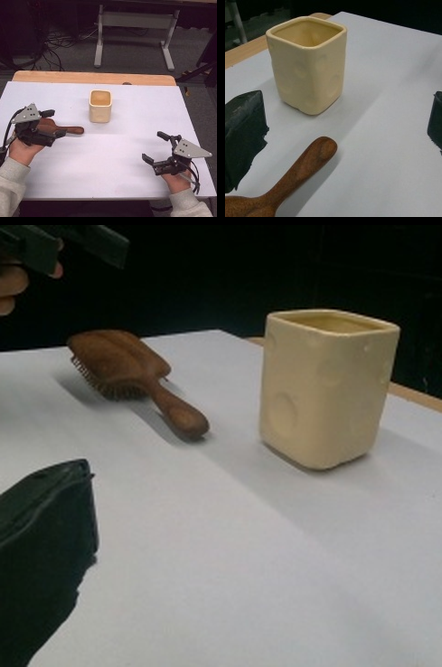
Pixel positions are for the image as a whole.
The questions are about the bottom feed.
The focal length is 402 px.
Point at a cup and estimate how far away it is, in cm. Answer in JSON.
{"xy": [327, 386], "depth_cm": 27.7}
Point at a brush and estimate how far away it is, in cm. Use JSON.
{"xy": [133, 371], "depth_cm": 40.3}
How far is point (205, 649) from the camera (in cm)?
17.9
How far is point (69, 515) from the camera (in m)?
0.08
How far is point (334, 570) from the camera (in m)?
0.23
